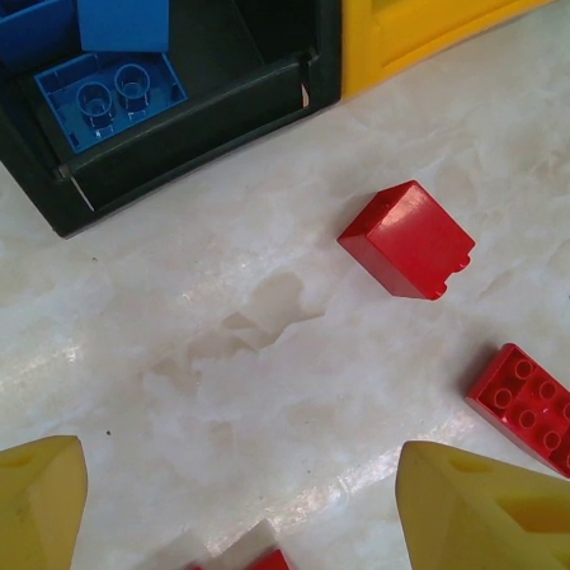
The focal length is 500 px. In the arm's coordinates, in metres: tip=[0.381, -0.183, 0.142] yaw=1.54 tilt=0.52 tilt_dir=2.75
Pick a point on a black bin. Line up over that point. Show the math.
Black bin: at (183, 139)
Spot straight below the gripper: (184, 368)
Offset right in the picture ≈ -0.005 m
Offset up in the picture ≈ 0.088 m
Picture right, in the arm's axes = (cos(yaw), sin(yaw)) = (cos(1.54), sin(1.54)) = (0.031, 1.000)
Picture up, in the arm's axes = (-sin(yaw), cos(yaw)) = (-1.000, 0.031)
Move = offset right × picture right + offset up × picture up = -0.005 × (0.031, 1.000) + 0.088 × (-1.000, 0.031) = (-0.088, -0.002) m
New position = tip + move = (0.381, -0.183) + (-0.088, -0.002) = (0.293, -0.185) m
Distance to move = √((-0.088)² + (-0.002)²) = 0.088 m
Lined up before the move (within 0.02 m)? 0.088 ≥ 0.02, so no
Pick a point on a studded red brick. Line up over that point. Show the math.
Studded red brick: at (536, 409)
Spot straight below the gripper: (184, 368)
Offset right in the picture ≈ 0.159 m
Offset up in the picture ≈ -0.019 m
Picture right, in the arm's axes = (cos(yaw), sin(yaw)) = (cos(1.54), sin(1.54)) = (0.031, 1.000)
Picture up, in the arm's axes = (-sin(yaw), cos(yaw)) = (-1.000, 0.031)
Move = offset right × picture right + offset up × picture up = 0.159 × (0.031, 1.000) + (-0.019) × (-1.000, 0.031) = (0.024, 0.158) m
New position = tip + move = (0.381, -0.183) + (0.024, 0.158) = (0.405, -0.025) m
Distance to move = √(0.024² + 0.158²) = 0.160 m
Lined up before the move (within 0.02 m)? 0.160 ≥ 0.02, so no
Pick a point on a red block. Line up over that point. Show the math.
Red block: at (408, 240)
Spot straight below the gripper: (184, 368)
Offset right in the picture ≈ 0.086 m
Offset up in the picture ≈ 0.055 m
Picture right, in the arm's axes = (cos(yaw), sin(yaw)) = (cos(1.54), sin(1.54)) = (0.031, 1.000)
Picture up, in the arm's axes = (-sin(yaw), cos(yaw)) = (-1.000, 0.031)
Move = offset right × picture right + offset up × picture up = 0.086 × (0.031, 1.000) + 0.055 × (-1.000, 0.031) = (-0.052, 0.088) m
New position = tip + move = (0.381, -0.183) + (-0.052, 0.088) = (0.329, -0.095) m
Distance to move = √((-0.052)² + 0.088²) = 0.102 m
Lined up before the move (within 0.02 m)? 0.102 ≥ 0.02, so no
